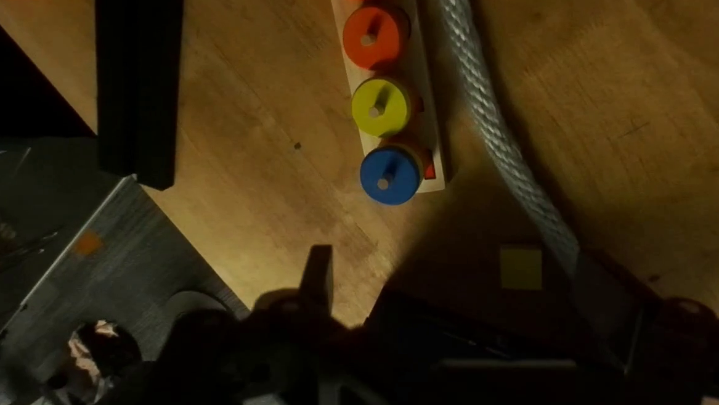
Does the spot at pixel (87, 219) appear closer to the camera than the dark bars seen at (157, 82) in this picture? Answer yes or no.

No

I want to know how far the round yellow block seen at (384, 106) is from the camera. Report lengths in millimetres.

270 millimetres

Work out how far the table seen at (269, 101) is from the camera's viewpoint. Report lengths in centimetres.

33.6 centimetres

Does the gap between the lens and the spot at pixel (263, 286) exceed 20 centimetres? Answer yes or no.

Yes

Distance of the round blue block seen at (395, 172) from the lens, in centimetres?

27.2 centimetres

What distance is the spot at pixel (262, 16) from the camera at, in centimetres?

31.4 centimetres

